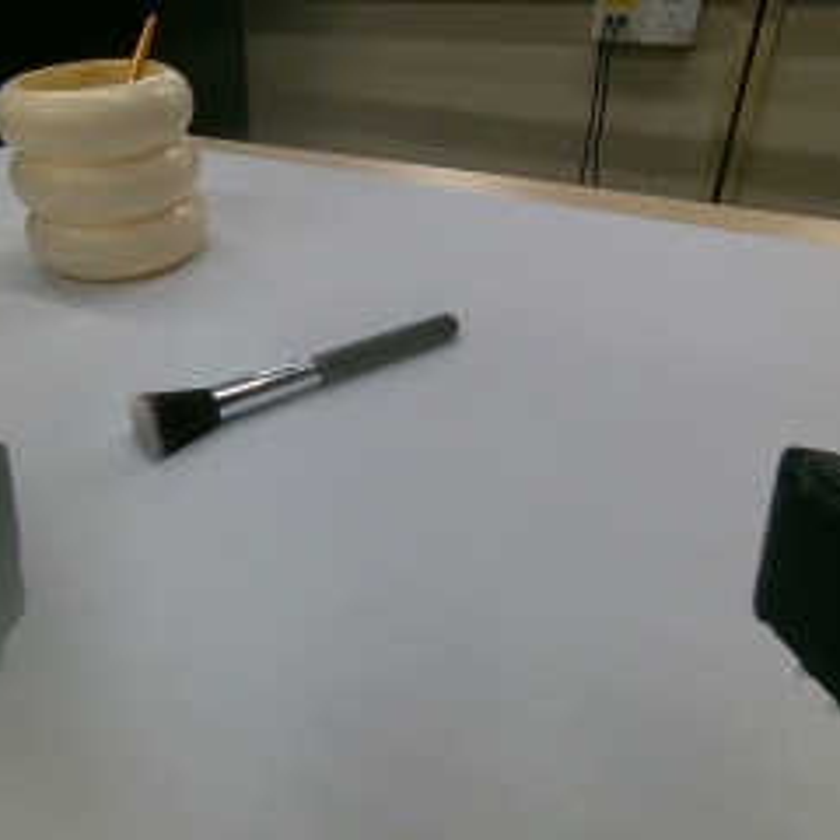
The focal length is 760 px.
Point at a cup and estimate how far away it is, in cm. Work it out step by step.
Pixel: (103, 169)
Edges: (12, 181), (196, 158)
Size in the image = √((196 − 12)² + (181 − 158)²) = 185 px
Actual size ≈ 9.6 cm
Depth = focal length × actual size ÷ size in the image = 760 × 9.6 ÷ 185 = 39.4 cm
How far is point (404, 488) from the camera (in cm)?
26.0
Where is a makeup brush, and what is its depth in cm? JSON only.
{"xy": [176, 414], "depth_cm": 28.4}
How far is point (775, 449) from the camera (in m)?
0.27
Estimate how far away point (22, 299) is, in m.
0.40
